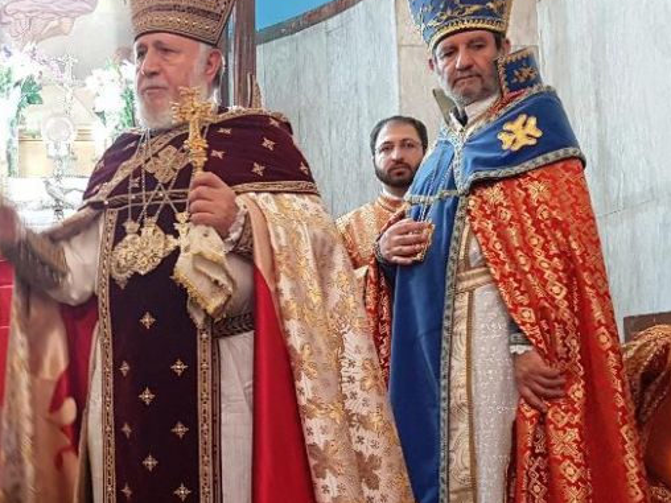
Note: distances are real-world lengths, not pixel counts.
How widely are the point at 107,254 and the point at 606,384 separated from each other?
1614 millimetres

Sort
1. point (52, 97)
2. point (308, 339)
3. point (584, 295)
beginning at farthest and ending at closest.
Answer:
point (52, 97), point (584, 295), point (308, 339)

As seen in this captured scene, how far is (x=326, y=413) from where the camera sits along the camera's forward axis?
259 centimetres

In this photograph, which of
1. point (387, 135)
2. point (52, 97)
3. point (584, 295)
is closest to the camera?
point (584, 295)

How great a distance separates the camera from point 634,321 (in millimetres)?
4760

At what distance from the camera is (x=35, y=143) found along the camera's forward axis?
5.35 m

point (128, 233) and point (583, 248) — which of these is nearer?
point (128, 233)

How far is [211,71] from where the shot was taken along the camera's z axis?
289 cm

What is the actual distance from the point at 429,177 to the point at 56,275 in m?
1.44

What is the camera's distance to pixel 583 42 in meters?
5.38

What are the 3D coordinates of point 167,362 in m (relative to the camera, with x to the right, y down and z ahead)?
(-0.45, 0.30, 2.71)

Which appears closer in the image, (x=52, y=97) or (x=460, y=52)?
(x=460, y=52)

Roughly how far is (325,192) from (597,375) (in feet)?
10.9

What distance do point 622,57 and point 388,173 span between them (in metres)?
1.36

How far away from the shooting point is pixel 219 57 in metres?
2.89

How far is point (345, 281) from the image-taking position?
9.22ft

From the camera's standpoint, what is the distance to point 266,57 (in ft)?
22.4

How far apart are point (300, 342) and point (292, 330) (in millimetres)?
38

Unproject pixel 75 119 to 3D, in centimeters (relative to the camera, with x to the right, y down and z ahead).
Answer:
(-142, -73, 555)

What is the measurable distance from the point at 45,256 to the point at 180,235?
46cm

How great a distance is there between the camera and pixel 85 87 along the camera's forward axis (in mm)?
5635

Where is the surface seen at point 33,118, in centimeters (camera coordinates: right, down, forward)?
(-161, -72, 535)

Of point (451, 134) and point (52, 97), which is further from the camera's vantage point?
point (52, 97)
